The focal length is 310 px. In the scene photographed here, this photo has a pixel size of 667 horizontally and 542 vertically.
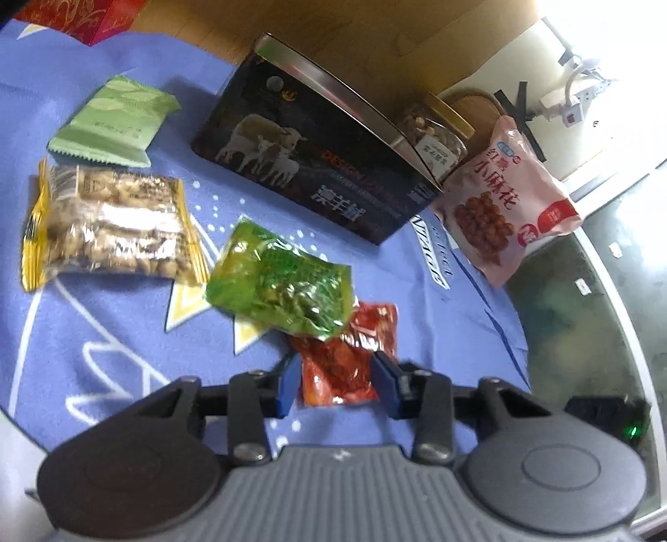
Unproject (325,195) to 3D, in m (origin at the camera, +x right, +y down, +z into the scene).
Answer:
(-0.012, -0.070, 0.234)

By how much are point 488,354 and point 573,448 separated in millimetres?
345

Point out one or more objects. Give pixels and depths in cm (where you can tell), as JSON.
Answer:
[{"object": "red packet", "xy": [346, 359], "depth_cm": 15.7}, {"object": "pale green packet", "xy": [113, 125], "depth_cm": 11.5}, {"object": "yellow-edged nut packet", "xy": [113, 225], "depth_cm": 10.0}, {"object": "dark tin box", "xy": [317, 167], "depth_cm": 21.2}, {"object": "clear green packet", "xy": [288, 284]}, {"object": "nut jar", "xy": [438, 138], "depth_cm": 35.4}]

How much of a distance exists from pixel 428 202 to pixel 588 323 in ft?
1.661

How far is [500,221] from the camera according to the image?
44.6cm

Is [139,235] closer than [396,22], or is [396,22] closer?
[139,235]

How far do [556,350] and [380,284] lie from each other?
1.693ft

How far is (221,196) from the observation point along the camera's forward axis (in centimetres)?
17.9

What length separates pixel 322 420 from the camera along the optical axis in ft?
0.496

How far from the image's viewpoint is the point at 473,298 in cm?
41.0

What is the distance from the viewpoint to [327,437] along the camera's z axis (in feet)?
0.485

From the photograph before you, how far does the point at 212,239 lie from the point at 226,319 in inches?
1.88

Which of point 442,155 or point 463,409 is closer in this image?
point 463,409

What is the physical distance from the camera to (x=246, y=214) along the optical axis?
187 millimetres

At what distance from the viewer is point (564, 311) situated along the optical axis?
531 millimetres

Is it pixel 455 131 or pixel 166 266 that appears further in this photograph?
pixel 455 131

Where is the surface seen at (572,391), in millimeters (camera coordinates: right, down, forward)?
(471, 215, 471)

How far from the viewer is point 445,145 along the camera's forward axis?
1.185 ft
